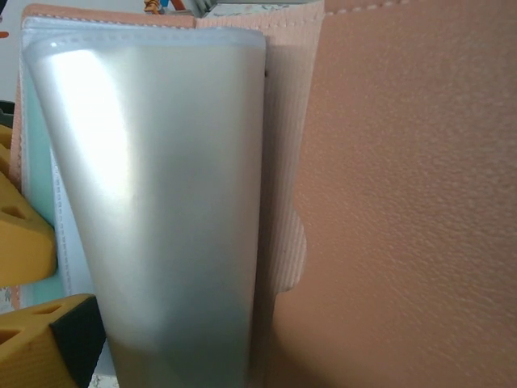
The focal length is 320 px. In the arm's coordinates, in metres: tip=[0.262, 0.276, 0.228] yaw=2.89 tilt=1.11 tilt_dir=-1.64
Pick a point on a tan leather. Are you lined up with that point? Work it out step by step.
Tan leather: at (402, 301)
Where the gripper would land if it went straight down: (261, 309)
Error right in the picture ≈ 0.037 m
Error up in the picture ≈ -0.009 m, after correcting for the viewing angle (in raw pixels, the point is above the landing spot)
Picture right, in the arm's axes = (cos(yaw), sin(yaw)) = (cos(2.89), sin(2.89)) = (-0.969, 0.249)
Picture up, in the arm's axes = (-sin(yaw), cos(yaw)) = (-0.249, -0.969)
Move = error right · picture right + error up · picture up = 0.037 · (-0.969, 0.249) + (-0.009) · (-0.249, -0.969) = (-0.034, 0.018) m
Target = tip + move = (0.262, 0.276) + (-0.034, 0.018) = (0.228, 0.294) m
Distance to move = √((-0.034)² + 0.018²) = 0.038 m
Lined up (within 0.02 m)? 0.038 ≥ 0.02, so no
